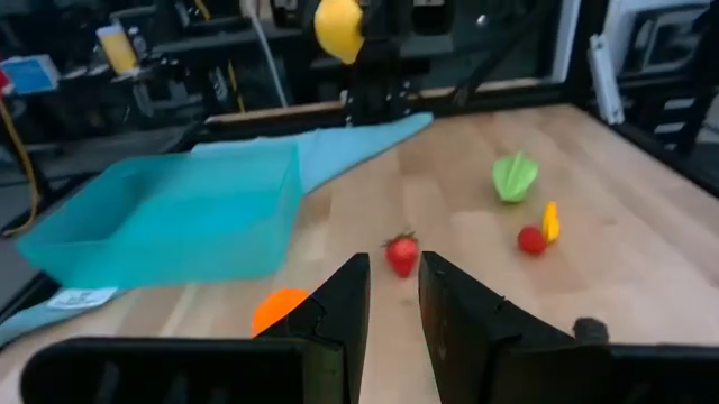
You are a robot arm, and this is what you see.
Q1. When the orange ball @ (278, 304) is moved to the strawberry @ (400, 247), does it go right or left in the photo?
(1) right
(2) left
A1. (1) right

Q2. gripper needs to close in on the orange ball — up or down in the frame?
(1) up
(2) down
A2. (2) down

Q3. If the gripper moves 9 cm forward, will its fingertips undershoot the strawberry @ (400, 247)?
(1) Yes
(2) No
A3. (1) Yes

